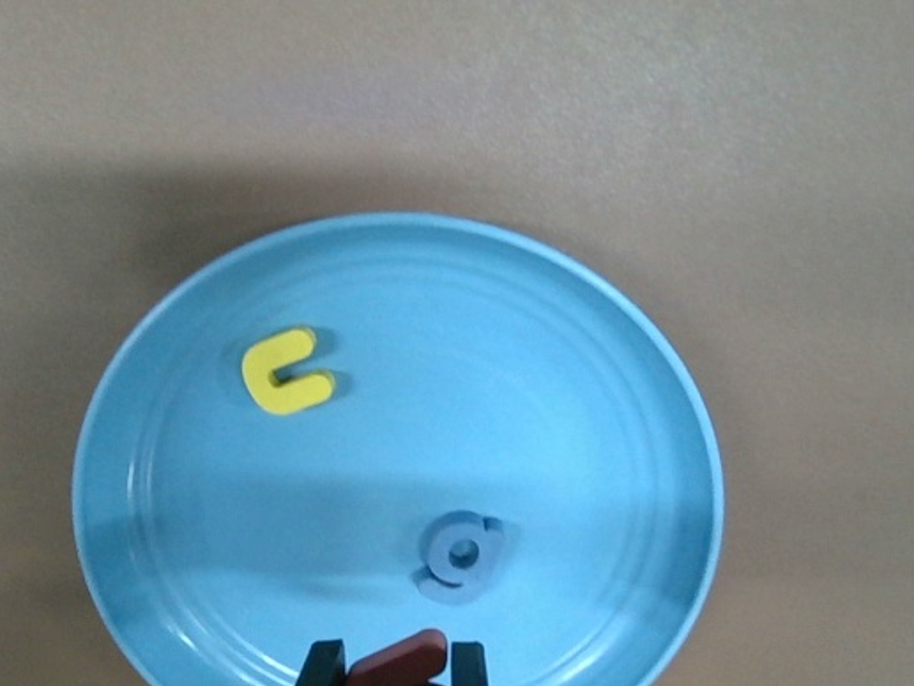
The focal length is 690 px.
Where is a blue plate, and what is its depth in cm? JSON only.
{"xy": [511, 389], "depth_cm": 21.3}
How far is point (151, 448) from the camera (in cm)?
20.9
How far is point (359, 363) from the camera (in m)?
0.208
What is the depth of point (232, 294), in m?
0.191
